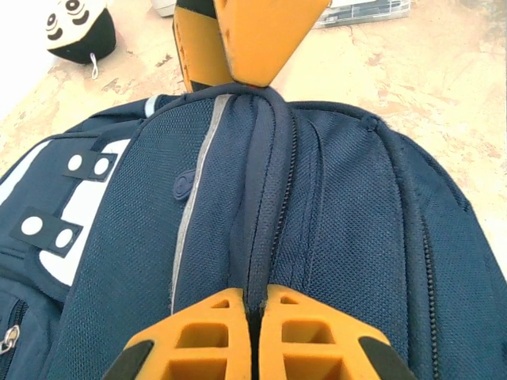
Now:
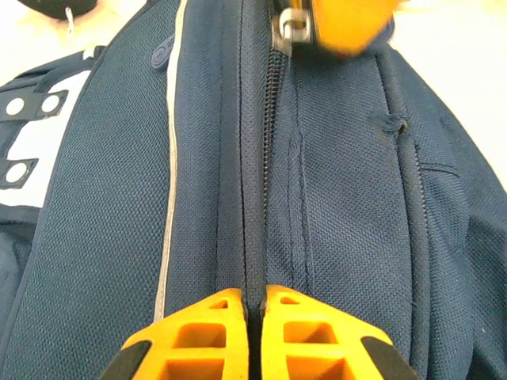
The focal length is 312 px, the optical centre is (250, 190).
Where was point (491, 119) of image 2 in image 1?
[466, 109]
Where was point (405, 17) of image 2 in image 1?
[385, 29]
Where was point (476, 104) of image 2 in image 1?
[452, 98]
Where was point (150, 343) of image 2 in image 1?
on the gripper
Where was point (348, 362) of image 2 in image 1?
on the gripper
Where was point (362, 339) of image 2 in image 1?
on the gripper
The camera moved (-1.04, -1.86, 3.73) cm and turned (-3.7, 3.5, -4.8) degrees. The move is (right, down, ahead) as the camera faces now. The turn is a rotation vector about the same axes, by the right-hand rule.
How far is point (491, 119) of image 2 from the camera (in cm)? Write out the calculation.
In image 1: (466, 109)
Lens distortion: small
Without the rotation = (466, 109) rotated by (3.7, -3.5, 4.8) degrees = (449, 108)
Parallax in x = 449 − 491 = -42 px
Pixels from centre = 449 − 250 = 199 px
Depth = (focal length × move right − pixels from centre × move ahead) ÷ parallax = (312 × (-1.04) − 199 × 3.73) ÷ (-42) = (-324.48 − 742.27) ÷ (-42) = -1066.75 ÷ (-42) = 25.4 cm
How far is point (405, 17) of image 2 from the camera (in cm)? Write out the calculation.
In image 1: (385, 29)
Lens distortion: small
Without the rotation = (385, 29) rotated by (3.7, -3.5, 4.8) degrees = (381, 19)
Parallax in x = 381 − 405 = -24 px
Pixels from centre = 381 − 250 = 131 px
Depth = (focal length × move right − pixels from centre × move ahead) ÷ parallax = (312 × (-1.04) − 131 × 3.73) ÷ (-24) = (-324.48 − 488.63) ÷ (-24) = -813.11 ÷ (-24) = 33.9 cm
